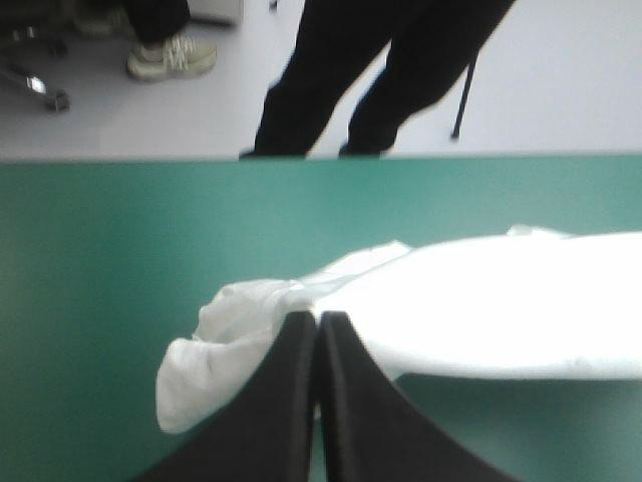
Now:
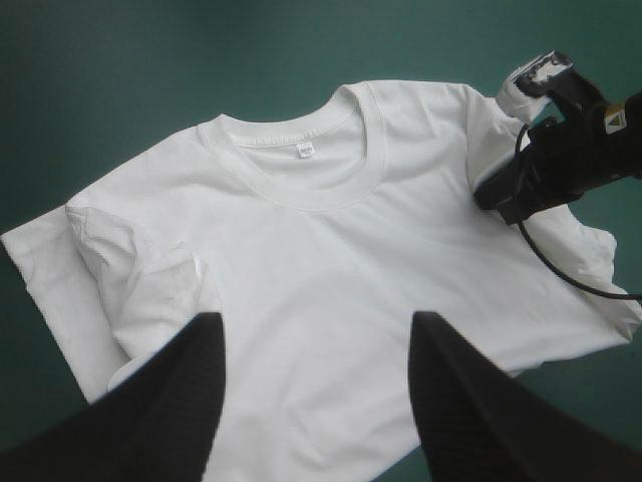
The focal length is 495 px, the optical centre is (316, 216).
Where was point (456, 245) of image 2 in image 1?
out of view
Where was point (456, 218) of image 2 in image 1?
out of view
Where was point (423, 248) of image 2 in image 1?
out of view
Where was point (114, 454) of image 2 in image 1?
on the gripper
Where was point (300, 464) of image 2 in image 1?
out of view
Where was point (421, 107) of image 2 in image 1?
out of view
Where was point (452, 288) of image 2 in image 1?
out of view
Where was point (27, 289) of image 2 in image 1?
out of view
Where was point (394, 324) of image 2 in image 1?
out of view
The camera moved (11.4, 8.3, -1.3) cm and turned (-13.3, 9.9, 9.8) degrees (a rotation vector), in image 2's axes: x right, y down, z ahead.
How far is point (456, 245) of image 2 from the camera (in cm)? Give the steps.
In image 1: out of view, so can't triangulate
Depth: about 49.3 cm
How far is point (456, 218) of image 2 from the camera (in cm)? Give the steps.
In image 1: out of view, so can't triangulate
Depth: about 50.4 cm
